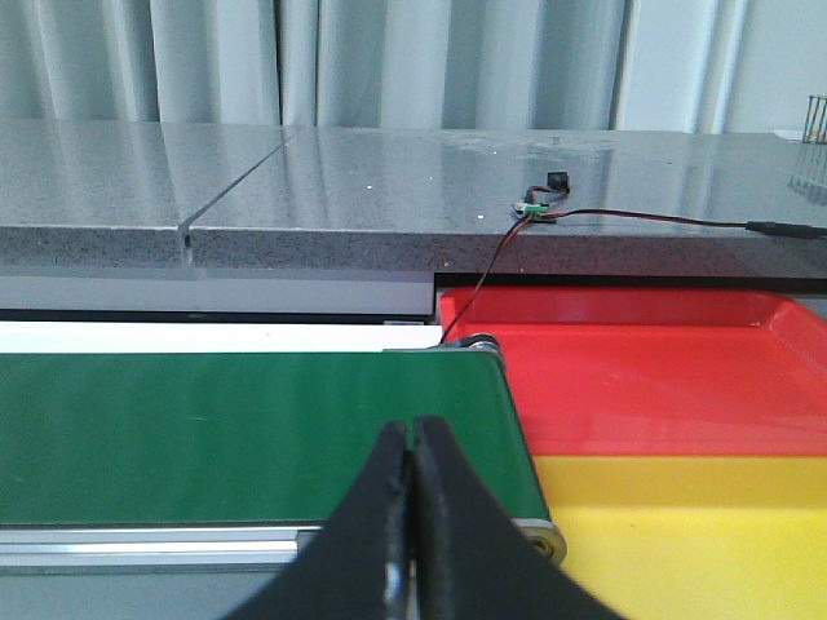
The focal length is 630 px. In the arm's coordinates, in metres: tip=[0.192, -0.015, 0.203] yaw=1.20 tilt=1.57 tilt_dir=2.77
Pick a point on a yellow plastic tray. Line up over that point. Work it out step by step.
Yellow plastic tray: at (676, 536)
Going straight down, the gripper lands: below the picture
Offset right in the picture: about 0.138 m
Offset up in the picture: about 0.189 m
Picture right, in the arm's axes = (cos(yaw), sin(yaw)) = (cos(1.20), sin(1.20)) = (0.362, 0.932)
Picture up, in the arm's axes = (-sin(yaw), cos(yaw)) = (-0.932, 0.362)
Move = offset right * picture right + offset up * picture up = 0.138 * (0.362, 0.932) + 0.189 * (-0.932, 0.362) = (-0.126, 0.197) m
New position = tip + move = (0.192, -0.015) + (-0.126, 0.197) = (0.066, 0.182) m
Distance to move = sqrt((-0.126)^2 + 0.197^2) = 0.234 m
Lined up already (within 0.02 m)? 0.234 >= 0.02, so no
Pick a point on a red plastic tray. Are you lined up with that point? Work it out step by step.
Red plastic tray: at (618, 371)
Going straight down, the gripper lands: below the picture
Offset right in the picture: about 0.159 m
Offset up in the picture: about 0.370 m
Picture right, in the arm's axes = (cos(yaw), sin(yaw)) = (cos(1.20), sin(1.20)) = (0.362, 0.932)
Picture up, in the arm's axes = (-sin(yaw), cos(yaw)) = (-0.932, 0.362)
Move = offset right * picture right + offset up * picture up = 0.159 * (0.362, 0.932) + 0.370 * (-0.932, 0.362) = (-0.287, 0.282) m
New position = tip + move = (0.192, -0.015) + (-0.287, 0.282) = (-0.095, 0.267) m
Distance to move = sqrt((-0.287)^2 + 0.282^2) = 0.402 m
Lined up (within 0.02 m)? 0.402 >= 0.02, so no
